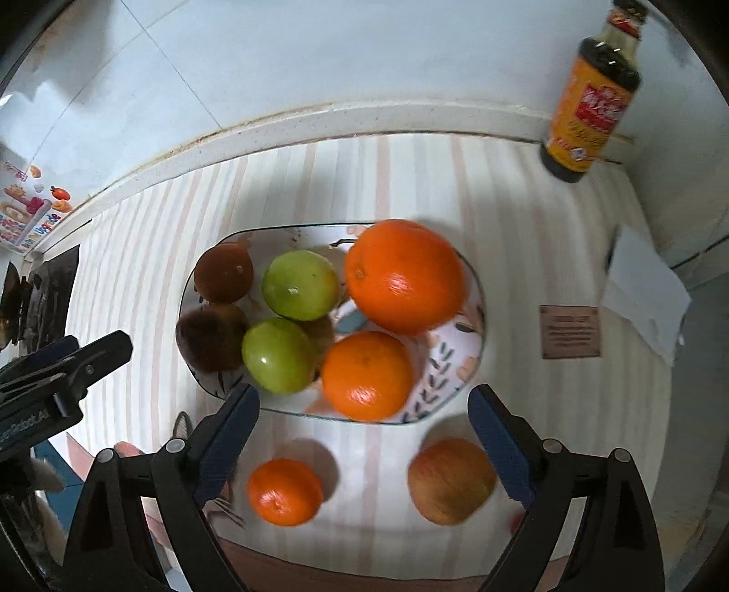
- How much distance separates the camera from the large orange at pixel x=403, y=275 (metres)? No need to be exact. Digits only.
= 0.16
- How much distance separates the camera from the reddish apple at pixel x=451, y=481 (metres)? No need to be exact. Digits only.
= 0.15
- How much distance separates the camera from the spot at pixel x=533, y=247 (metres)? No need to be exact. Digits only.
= 0.23
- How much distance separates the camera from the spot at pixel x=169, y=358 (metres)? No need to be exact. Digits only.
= 0.27
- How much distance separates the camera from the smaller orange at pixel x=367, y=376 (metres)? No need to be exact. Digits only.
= 0.17
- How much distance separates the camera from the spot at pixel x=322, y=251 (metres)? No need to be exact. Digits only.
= 0.24
